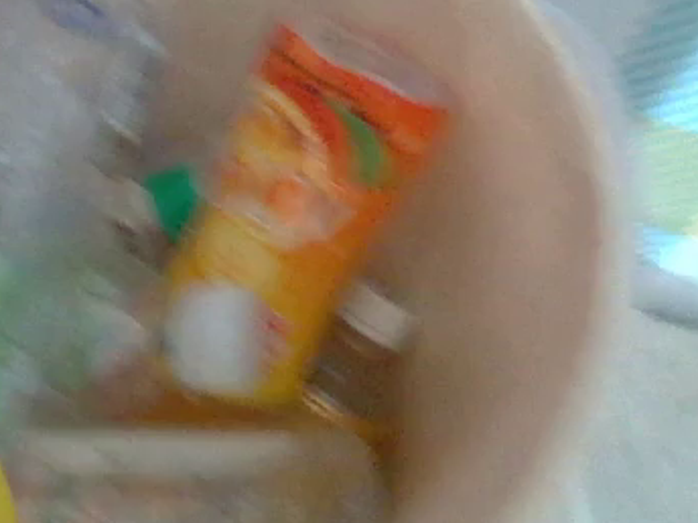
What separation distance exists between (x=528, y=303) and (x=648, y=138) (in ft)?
0.67

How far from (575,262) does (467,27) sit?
8.2 centimetres

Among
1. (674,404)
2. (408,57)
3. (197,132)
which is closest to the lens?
(408,57)

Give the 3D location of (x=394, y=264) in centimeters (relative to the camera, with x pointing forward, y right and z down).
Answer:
(34.7, 2.0, 0.1)

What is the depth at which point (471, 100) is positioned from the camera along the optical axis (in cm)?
24.7

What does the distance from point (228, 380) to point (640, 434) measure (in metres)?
0.32

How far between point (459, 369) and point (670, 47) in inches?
7.02

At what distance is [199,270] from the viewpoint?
26.5 cm

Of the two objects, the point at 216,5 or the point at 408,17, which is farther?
the point at 216,5

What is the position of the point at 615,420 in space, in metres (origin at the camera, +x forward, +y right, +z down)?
(0.486, 0.164, 0.097)

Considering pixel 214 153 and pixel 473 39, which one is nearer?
pixel 473 39

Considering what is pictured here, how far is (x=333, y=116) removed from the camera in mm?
241

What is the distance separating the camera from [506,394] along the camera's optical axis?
24.1 centimetres

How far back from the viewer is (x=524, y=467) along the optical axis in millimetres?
171

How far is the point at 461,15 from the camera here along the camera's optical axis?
0.24 m

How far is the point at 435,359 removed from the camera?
325 millimetres

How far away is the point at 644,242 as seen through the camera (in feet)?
1.54

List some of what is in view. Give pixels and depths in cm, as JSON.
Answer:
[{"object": "orange-labelled plastic bottle", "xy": [283, 236], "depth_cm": 25.4}]
